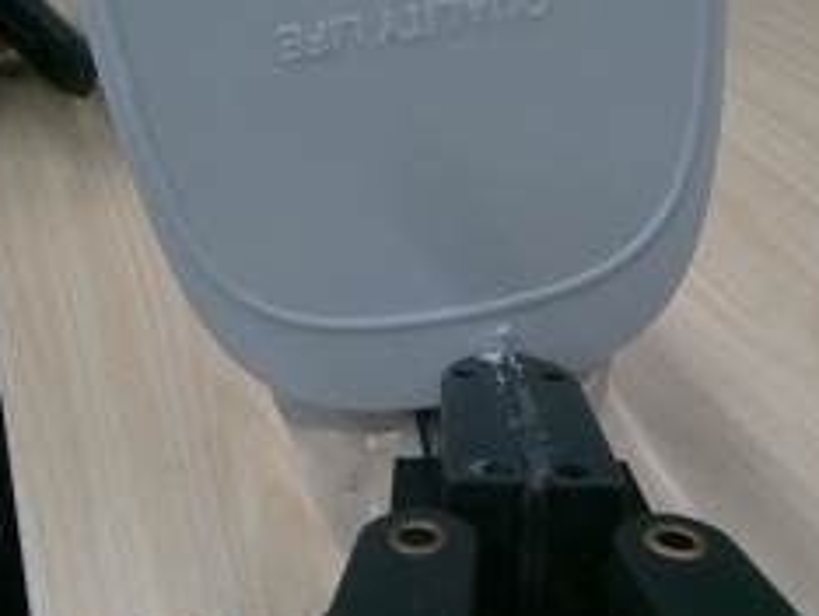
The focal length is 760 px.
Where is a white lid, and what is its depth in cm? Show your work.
Location: (418, 110)
Opposite edges: (138, 173), (712, 173)
Apparent size = 712 - 138 = 574 px
Physical size ~ 7.2 cm
Distance from the camera = focal length * physical size / apparent size = 760 * 7.2 / 574 = 9.5 cm
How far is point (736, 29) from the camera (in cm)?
36.9
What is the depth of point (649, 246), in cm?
10.6
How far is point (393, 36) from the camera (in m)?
0.085
